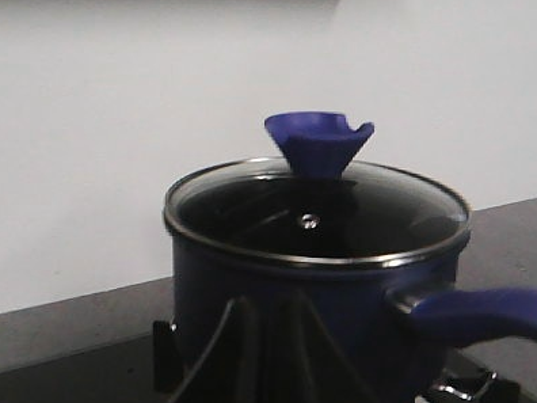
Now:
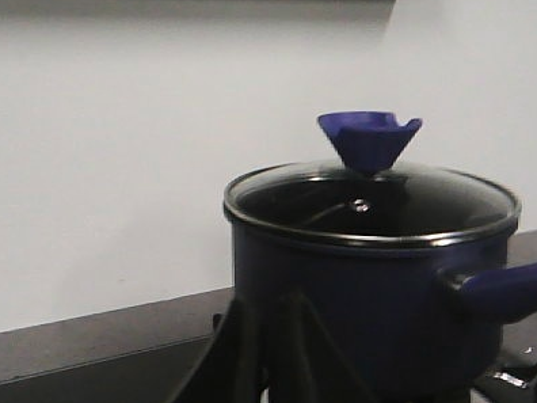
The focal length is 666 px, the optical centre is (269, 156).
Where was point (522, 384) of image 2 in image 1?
[467, 397]
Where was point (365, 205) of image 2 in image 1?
[313, 221]
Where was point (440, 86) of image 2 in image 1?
[390, 66]
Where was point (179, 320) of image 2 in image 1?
[119, 314]
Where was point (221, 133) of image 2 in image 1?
[164, 117]
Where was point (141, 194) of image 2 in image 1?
[78, 181]
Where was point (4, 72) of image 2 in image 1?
out of view
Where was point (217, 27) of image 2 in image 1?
[159, 4]
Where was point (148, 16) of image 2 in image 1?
out of view
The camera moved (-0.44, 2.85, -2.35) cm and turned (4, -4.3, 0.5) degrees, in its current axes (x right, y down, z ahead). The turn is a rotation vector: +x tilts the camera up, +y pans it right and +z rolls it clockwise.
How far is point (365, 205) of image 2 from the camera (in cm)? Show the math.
Match in image 1: (313, 221)
Lens distortion: small
Corrected for the turn = (313, 221) rotated by (-4, 4.3, -0.5) degrees = (365, 268)
Shift in y = 268 - 205 = 63 px
Pixels from centre = 268 - 156 = 112 px
Depth = (focal length × move down - pixels from centre × move ahead) / shift = (666 × 2.85 - 112 × (-2.35)) / 63 = (1898.1 - (-263.2)) / 63 = 2161.3 / 63 = 34.3 cm
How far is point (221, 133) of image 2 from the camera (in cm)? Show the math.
Match in image 1: (164, 117)
Lens distortion: small
Corrected for the turn = (164, 117) rotated by (-4, 4.3, -0.5) degrees = (215, 164)
Shift in y = 164 - 133 = 31 px
Pixels from centre = 164 - 156 = 8 px
Depth = (focal length × move down - pixels from centre × move ahead) / shift = (666 × 2.85 - 8 × (-2.35)) / 31 = (1898.1 - (-18.8)) / 31 = 1916.9 / 31 = 61.8 cm
